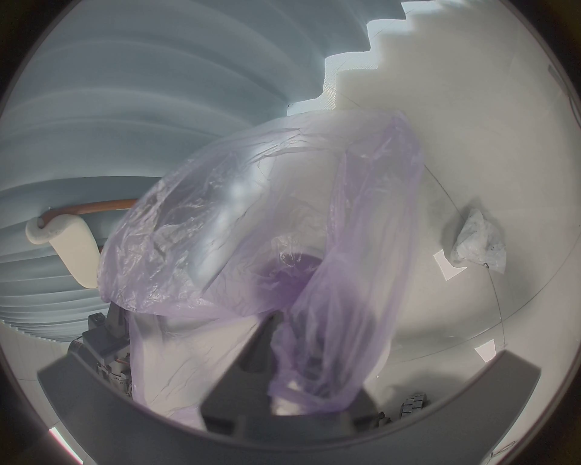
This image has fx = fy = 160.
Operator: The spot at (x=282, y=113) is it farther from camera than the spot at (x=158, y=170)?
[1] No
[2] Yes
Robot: 2
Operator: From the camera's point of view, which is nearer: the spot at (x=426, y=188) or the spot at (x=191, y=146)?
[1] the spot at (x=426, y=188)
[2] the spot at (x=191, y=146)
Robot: 1
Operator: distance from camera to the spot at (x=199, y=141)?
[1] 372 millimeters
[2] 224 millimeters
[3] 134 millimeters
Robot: 1
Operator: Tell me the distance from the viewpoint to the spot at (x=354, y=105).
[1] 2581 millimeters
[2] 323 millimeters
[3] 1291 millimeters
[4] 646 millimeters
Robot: 2
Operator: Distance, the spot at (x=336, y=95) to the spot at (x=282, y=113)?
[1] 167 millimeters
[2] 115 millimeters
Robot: 1
